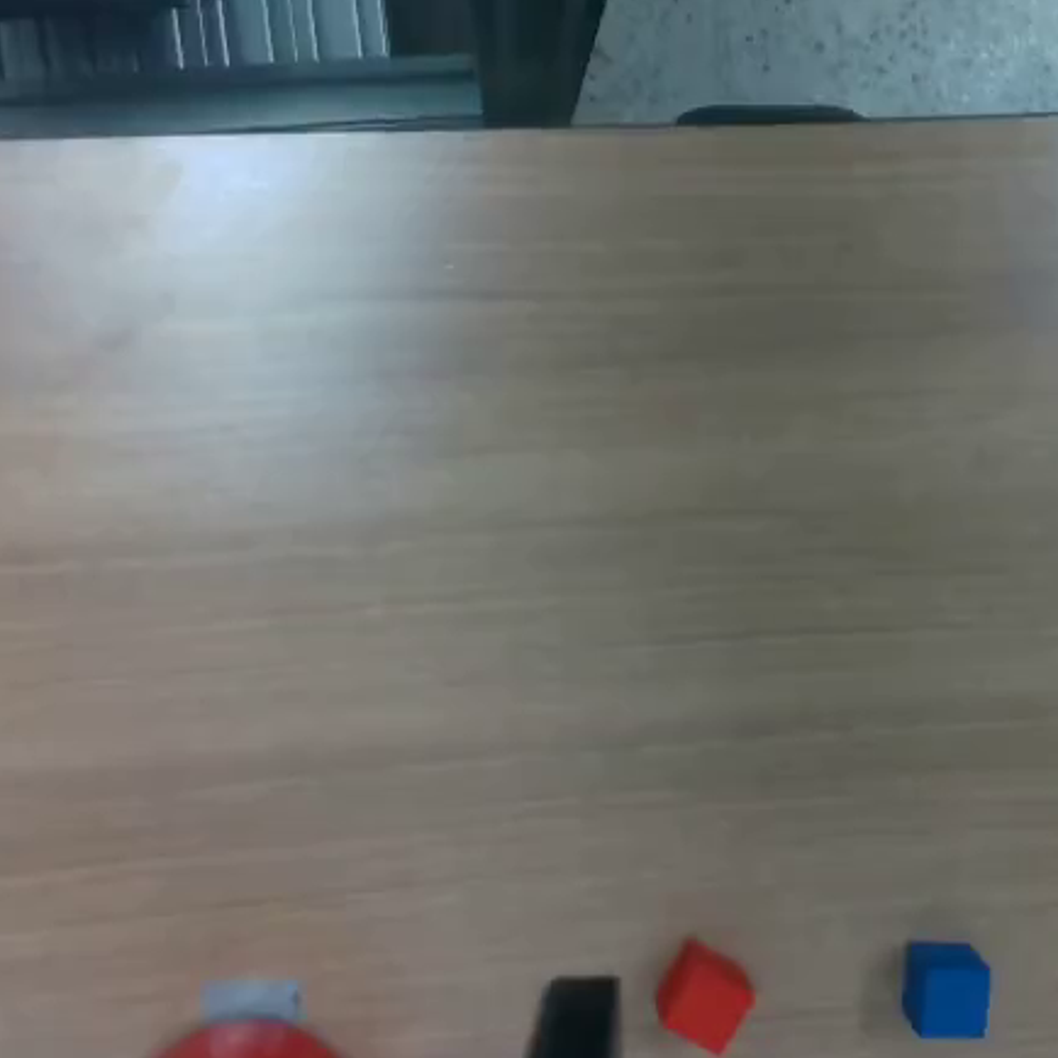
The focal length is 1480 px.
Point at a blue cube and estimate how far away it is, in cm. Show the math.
Pixel: (944, 976)
Endpoints: (947, 944), (947, 1037)
Size in the image = 1037 − 944 = 93 px
Actual size ≈ 3.3 cm
Depth = focal length × actual size ÷ size in the image = 1480 × 3.3 ÷ 93 = 52.5 cm
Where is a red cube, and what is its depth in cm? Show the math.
Pixel: (705, 995)
Endpoints: (666, 974), (741, 1019)
Size in the image = √((741 − 666)² + (1019 − 974)²) = 87 px
Actual size ≈ 3.1 cm
Depth = focal length × actual size ÷ size in the image = 1480 × 3.1 ÷ 87 = 52.7 cm
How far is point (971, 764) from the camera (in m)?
0.56
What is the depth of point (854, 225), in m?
0.53
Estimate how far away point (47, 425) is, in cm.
49.9
